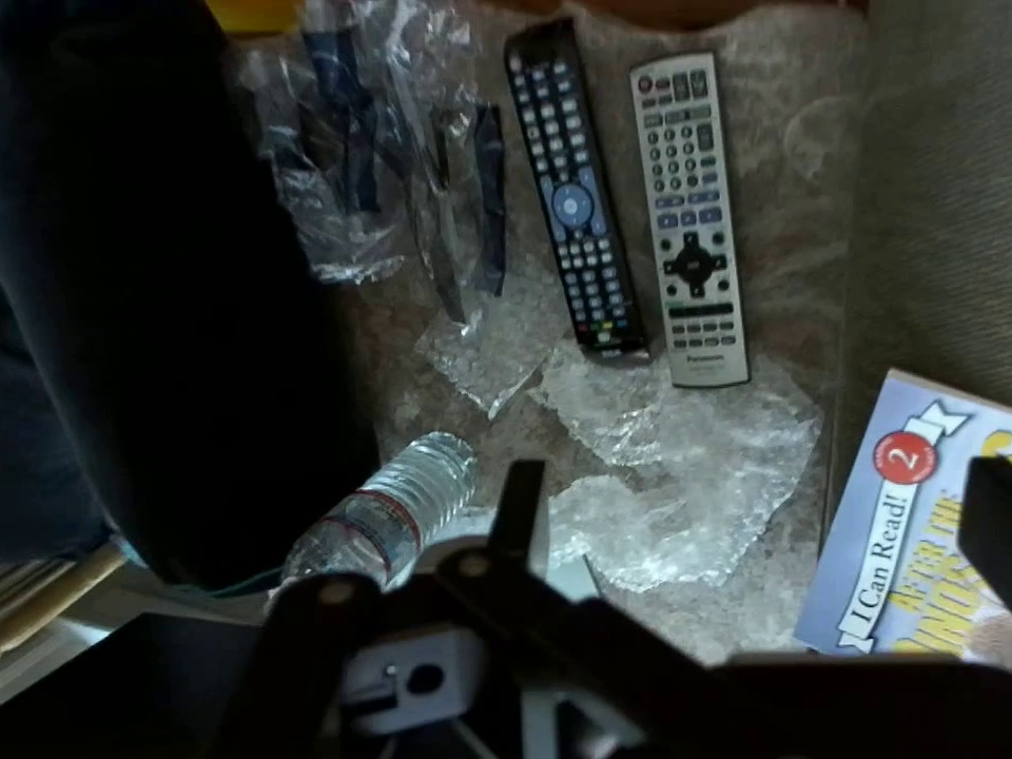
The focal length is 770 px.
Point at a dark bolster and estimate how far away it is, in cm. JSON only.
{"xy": [157, 315], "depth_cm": 48.5}
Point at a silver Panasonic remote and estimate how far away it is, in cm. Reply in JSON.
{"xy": [691, 226], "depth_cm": 45.9}
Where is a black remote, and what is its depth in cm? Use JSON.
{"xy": [570, 206], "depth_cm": 47.3}
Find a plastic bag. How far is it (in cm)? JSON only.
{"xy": [356, 148], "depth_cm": 49.2}
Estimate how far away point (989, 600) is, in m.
0.340
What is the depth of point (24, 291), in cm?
47.0
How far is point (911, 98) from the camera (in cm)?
31.9
